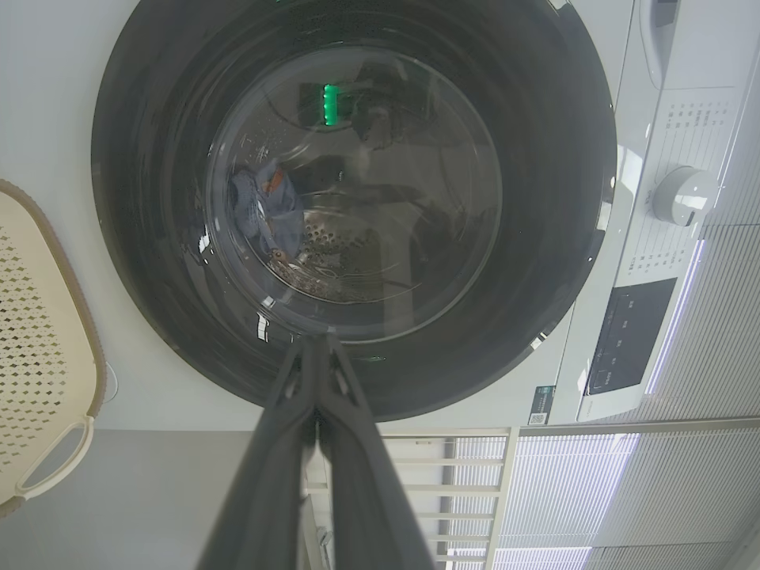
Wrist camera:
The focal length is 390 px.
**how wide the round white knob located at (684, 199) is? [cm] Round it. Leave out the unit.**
6

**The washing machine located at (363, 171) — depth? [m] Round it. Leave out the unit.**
0.40

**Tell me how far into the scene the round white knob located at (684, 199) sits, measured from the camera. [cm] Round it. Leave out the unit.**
37

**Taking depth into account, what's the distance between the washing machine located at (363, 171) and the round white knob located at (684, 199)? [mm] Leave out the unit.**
322

